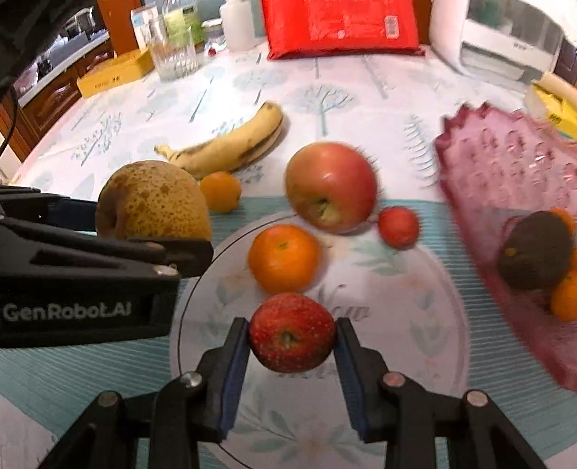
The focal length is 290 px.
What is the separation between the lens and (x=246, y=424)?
0.466ft

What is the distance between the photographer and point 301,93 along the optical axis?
13.65 inches

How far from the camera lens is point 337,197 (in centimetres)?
17.6

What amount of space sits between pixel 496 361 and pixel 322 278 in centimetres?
14.4

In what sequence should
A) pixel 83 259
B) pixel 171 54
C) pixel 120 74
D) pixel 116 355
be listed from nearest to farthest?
1. pixel 83 259
2. pixel 116 355
3. pixel 171 54
4. pixel 120 74

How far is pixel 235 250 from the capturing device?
0.213 meters

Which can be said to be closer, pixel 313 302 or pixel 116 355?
pixel 313 302

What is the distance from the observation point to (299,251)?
0.559ft

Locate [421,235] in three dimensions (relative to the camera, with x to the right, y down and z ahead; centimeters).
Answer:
(10.6, 0.0, 20.9)

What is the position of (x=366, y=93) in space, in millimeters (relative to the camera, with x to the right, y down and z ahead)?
(104, -191, 342)

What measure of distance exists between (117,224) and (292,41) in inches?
16.63

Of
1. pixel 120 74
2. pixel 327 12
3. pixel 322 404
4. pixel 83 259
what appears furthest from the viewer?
pixel 120 74

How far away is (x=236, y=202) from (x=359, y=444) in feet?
0.638

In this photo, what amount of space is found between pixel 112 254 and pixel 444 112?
393 millimetres

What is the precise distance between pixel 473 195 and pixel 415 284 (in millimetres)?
90

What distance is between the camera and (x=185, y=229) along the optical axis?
130 millimetres

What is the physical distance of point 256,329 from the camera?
4.19 inches

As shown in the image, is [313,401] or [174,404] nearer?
[174,404]

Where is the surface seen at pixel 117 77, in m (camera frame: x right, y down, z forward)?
(-0.361, -0.340, 0.460)

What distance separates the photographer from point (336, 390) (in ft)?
0.496

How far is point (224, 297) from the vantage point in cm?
19.2

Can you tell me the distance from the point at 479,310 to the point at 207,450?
20.8 cm
